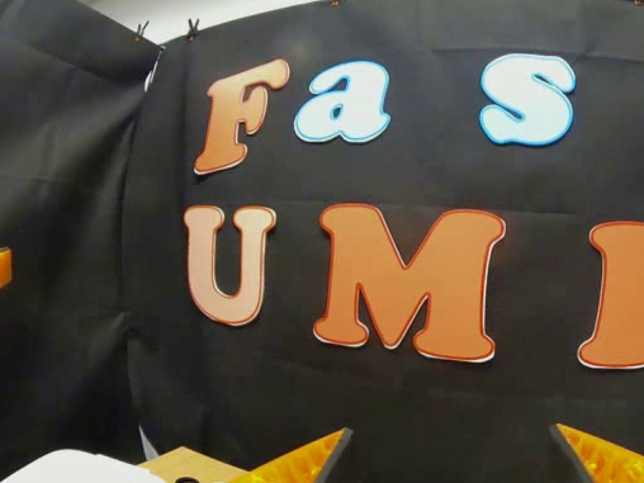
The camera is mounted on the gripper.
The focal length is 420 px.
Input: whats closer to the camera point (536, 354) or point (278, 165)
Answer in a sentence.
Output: When point (536, 354) and point (278, 165) are compared by distance to the camera, the closer is point (536, 354).
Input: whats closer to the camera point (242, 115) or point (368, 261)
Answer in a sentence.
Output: When point (242, 115) and point (368, 261) are compared by distance to the camera, the closer is point (368, 261).
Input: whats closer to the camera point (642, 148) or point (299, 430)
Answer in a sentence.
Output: When point (642, 148) and point (299, 430) are compared by distance to the camera, the closer is point (642, 148).
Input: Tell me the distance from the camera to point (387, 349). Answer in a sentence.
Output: Relative to the camera, point (387, 349) sits at a depth of 750 millimeters.
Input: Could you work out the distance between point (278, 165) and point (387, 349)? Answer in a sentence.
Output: The vector from point (278, 165) to point (387, 349) has a length of 508 millimeters.
